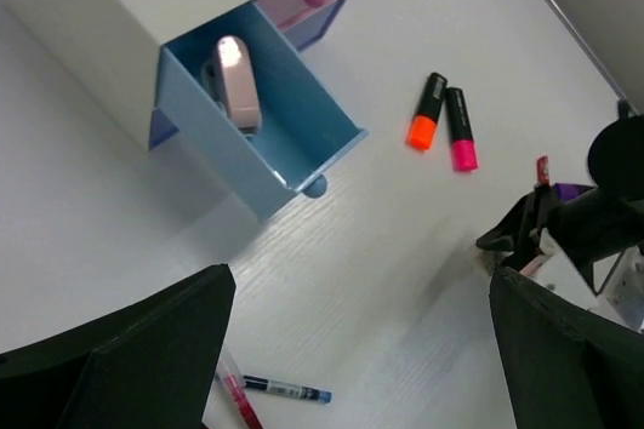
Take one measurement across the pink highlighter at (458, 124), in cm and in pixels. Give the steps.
Physical size ≈ 10.6 cm
Opposite edges: (451, 87), (467, 171)
Size in the image = √((467 - 451)² + (171 - 87)²) = 86 px
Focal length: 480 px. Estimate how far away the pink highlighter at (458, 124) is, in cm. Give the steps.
Depth = focal length × physical size / size in the image = 480 × 10.6 / 86 = 59.2 cm
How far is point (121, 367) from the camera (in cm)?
8.7
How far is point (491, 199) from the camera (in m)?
0.566
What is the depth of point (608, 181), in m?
0.316
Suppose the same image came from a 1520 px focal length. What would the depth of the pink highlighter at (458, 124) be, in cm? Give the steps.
Depth = focal length × physical size / size in the image = 1520 × 10.6 / 86 = 187.3 cm
